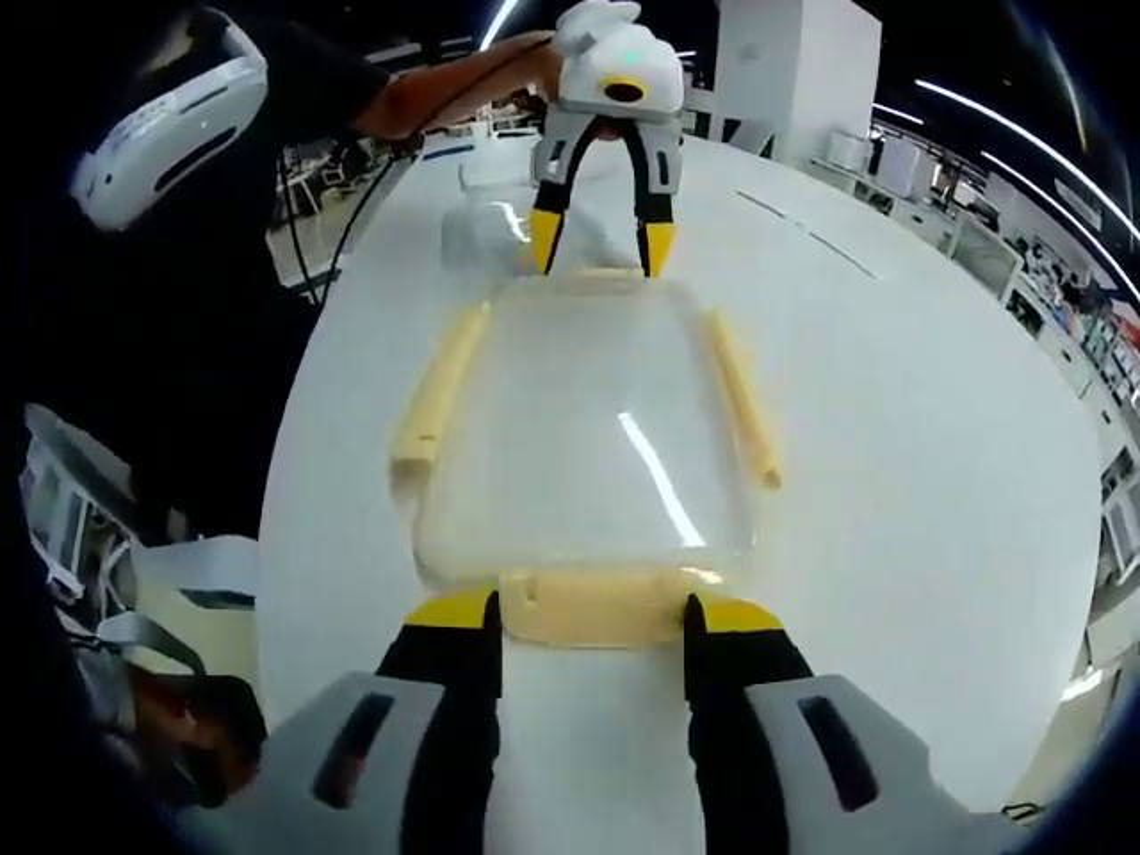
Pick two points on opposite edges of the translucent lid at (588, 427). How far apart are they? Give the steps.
Physical size ≈ 13.9 cm
Endpoints: (446, 431), (733, 423)
Size in pixels = √((733 - 446)² + (431 - 423)²) = 287 px
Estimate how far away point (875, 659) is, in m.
0.099
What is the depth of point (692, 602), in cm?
10.0
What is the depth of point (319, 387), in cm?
19.5
